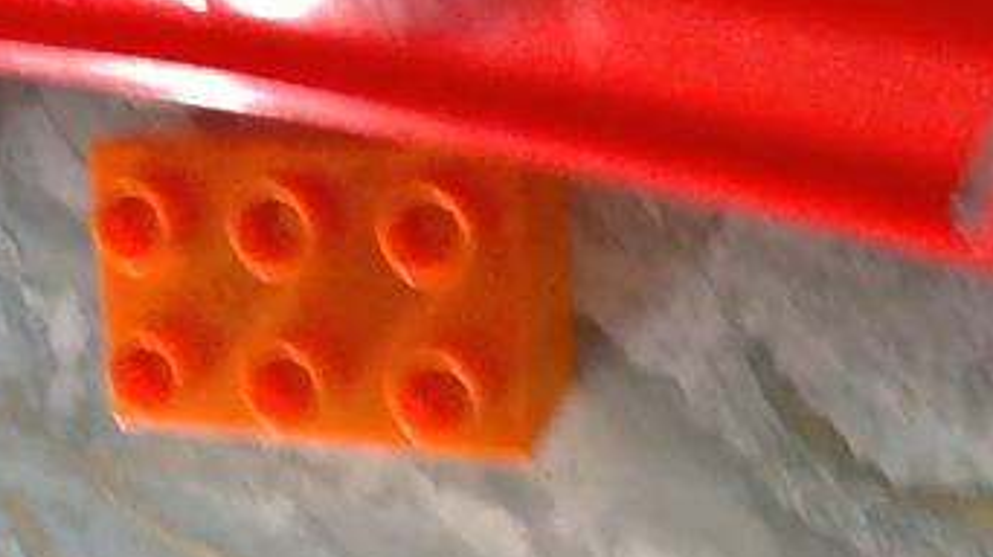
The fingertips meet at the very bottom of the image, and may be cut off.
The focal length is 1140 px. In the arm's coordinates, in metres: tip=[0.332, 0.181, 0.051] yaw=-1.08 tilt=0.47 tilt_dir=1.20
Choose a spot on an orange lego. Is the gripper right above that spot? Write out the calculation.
Orange lego: at (332, 291)
Spot straight below the gripper: (588, 415)
Error right in the picture ≈ -0.022 m
Error up in the picture ≈ 0.016 m
Picture right, in the arm's axes = (cos(yaw), sin(yaw)) = (cos(-1.08), sin(-1.08)) = (0.471, -0.882)
Picture up, in the arm's axes = (-sin(yaw), cos(yaw)) = (0.882, 0.471)
Move = error right · picture right + error up · picture up = -0.022 · (0.471, -0.882) + 0.016 · (0.882, 0.471) = (0.004, 0.027) m
Goal = tip + move = (0.332, 0.181) + (0.004, 0.027) = (0.336, 0.208) m
Distance to move = √(0.004² + 0.027²) = 0.027 m
Lined up (within 0.02 m)? 0.027 ≥ 0.02, so no
